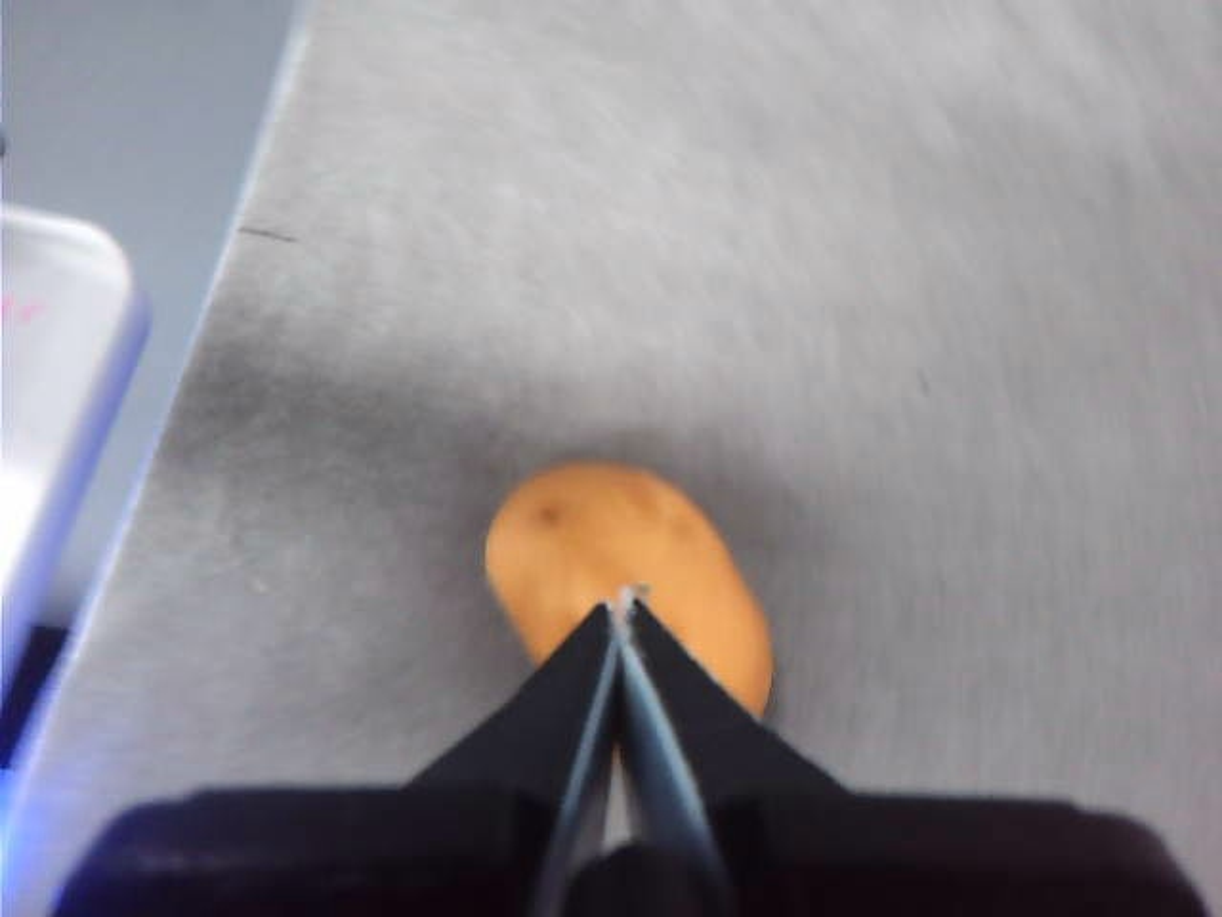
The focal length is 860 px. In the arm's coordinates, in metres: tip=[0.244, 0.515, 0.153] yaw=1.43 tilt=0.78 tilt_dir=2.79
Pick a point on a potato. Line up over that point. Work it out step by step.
Potato: at (594, 545)
Where the gripper would land: (532, 708)
Offset right in the picture ≈ 0.008 m
Offset up in the picture ≈ 0.034 m
Picture right, in the arm's axes = (cos(yaw), sin(yaw)) = (cos(1.43), sin(1.43)) = (0.140, 0.990)
Picture up, in the arm's axes = (-sin(yaw), cos(yaw)) = (-0.990, 0.140)
Move = offset right * picture right + offset up * picture up = 0.008 * (0.140, 0.990) + 0.034 * (-0.990, 0.140) = (-0.033, 0.013) m
Goal = tip + move = (0.244, 0.515) + (-0.033, 0.013) = (0.211, 0.528) m
Distance to move = sqrt((-0.033)^2 + 0.013^2) = 0.035 m
Already lined up (within 0.02 m)? 0.035 >= 0.02, so no
